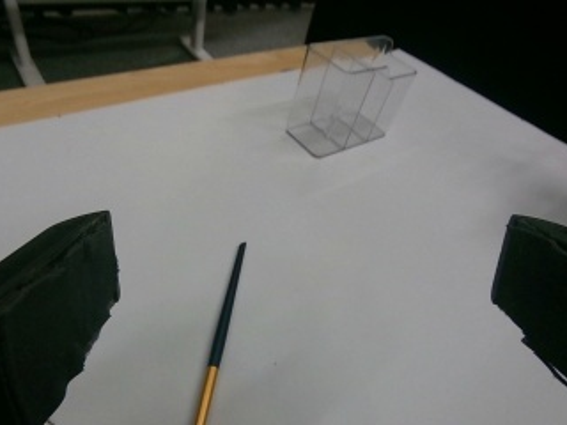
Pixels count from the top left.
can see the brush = Yes.
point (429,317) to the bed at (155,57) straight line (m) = Not in view.
